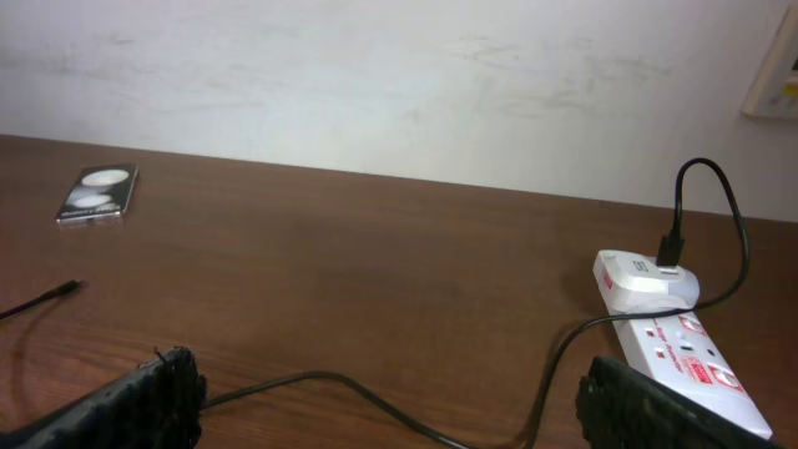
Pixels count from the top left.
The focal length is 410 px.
Give me the fingertip distance to the white adapter at (671, 351). [millimetres] Don't use digits.
Two hundred ninety-eight millimetres
